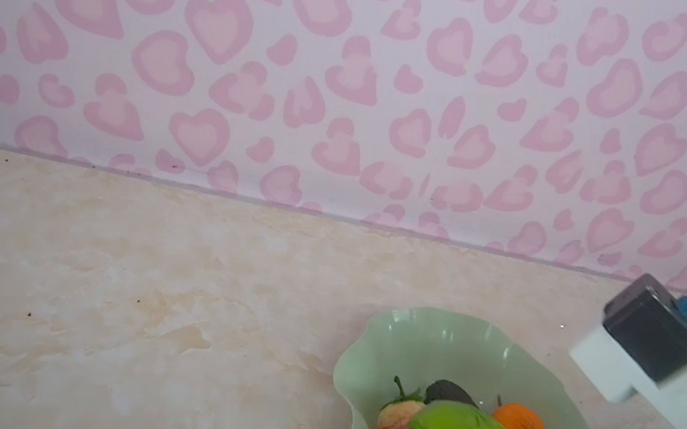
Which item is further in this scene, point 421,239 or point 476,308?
point 421,239

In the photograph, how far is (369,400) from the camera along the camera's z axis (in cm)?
40.3

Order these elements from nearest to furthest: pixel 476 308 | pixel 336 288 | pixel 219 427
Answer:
pixel 219 427
pixel 336 288
pixel 476 308

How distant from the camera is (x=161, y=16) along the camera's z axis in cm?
55.0

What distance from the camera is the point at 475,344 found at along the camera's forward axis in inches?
19.09

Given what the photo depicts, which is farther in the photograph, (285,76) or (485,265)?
(485,265)

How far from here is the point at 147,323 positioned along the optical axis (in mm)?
451

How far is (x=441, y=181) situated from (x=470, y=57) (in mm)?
164

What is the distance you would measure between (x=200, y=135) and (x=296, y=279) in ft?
0.71

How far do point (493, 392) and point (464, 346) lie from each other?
48mm

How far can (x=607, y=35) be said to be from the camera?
601 mm

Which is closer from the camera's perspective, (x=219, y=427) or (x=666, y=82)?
(x=219, y=427)

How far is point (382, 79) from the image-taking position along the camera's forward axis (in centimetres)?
60.9

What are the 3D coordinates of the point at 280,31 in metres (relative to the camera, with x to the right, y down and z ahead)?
(-0.072, -0.196, 0.569)

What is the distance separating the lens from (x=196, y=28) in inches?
22.02

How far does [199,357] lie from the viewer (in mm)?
440

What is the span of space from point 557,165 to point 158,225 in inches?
20.78

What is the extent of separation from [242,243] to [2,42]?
0.34 m

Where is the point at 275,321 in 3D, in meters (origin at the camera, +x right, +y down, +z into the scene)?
(-0.068, 0.099, 0.499)

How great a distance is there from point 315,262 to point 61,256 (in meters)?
0.26

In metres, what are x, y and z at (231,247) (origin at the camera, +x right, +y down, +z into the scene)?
(-0.126, 0.035, 0.563)

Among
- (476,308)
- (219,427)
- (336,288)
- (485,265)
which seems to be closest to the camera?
(219,427)

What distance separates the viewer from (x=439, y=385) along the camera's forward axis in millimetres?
438
